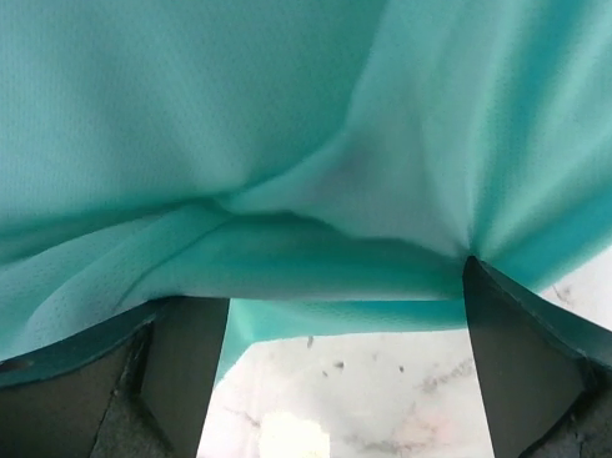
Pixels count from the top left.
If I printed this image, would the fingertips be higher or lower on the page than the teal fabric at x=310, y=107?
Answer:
lower
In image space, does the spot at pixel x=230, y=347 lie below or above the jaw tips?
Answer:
below
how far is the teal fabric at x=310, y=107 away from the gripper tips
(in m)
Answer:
0.054 meters
